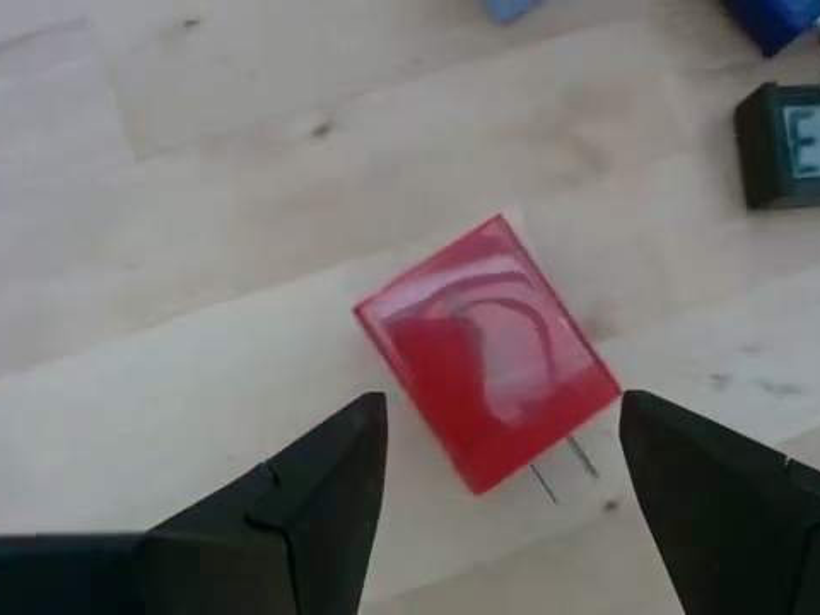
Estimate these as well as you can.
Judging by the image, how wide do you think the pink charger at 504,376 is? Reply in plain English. That'd be about 4.3 centimeters.
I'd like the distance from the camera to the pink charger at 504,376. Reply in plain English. I'd say 13.3 centimeters.
